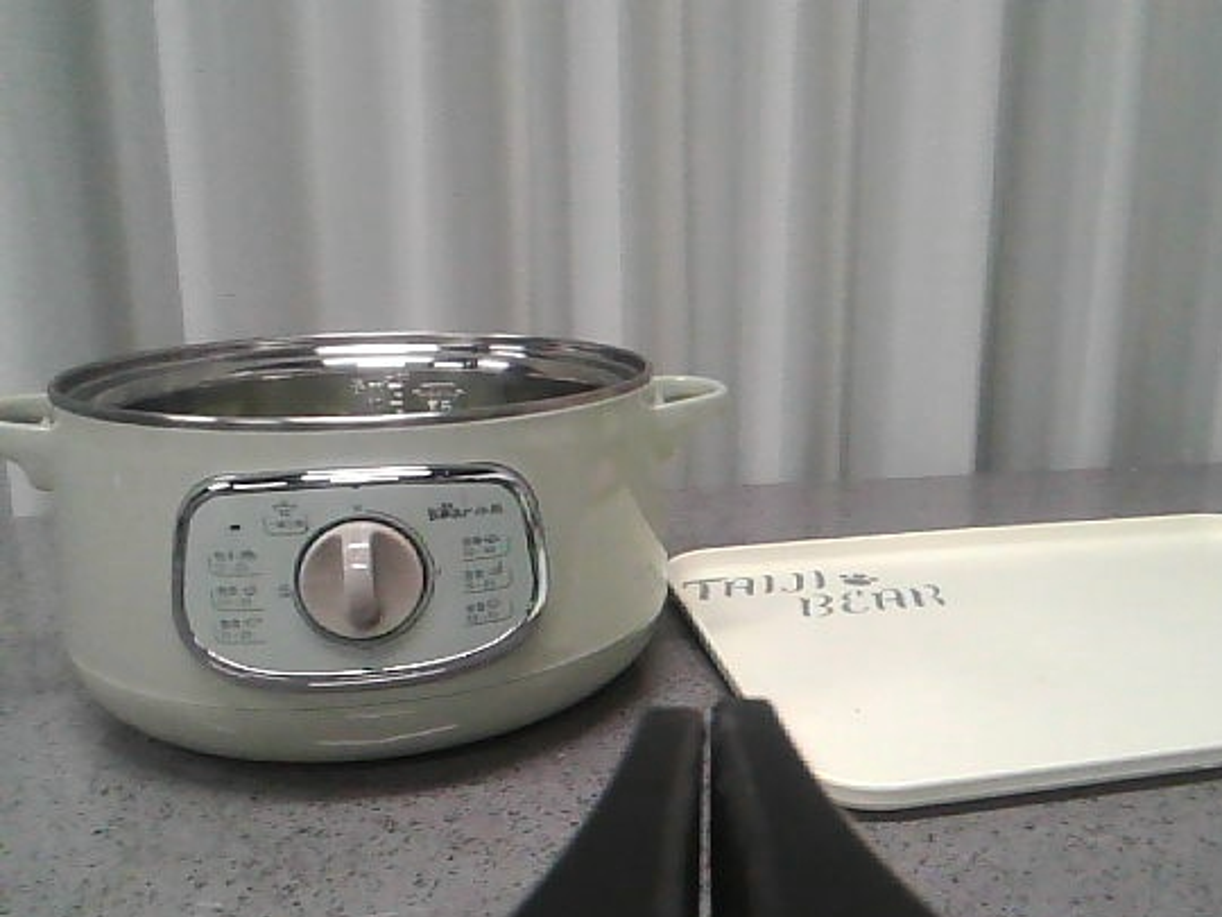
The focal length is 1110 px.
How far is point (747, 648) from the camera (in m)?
0.51
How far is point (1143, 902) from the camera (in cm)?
33.8
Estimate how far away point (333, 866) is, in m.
0.36
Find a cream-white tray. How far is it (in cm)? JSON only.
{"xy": [967, 662], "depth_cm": 49.8}
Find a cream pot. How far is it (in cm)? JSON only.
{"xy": [379, 544], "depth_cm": 36.0}
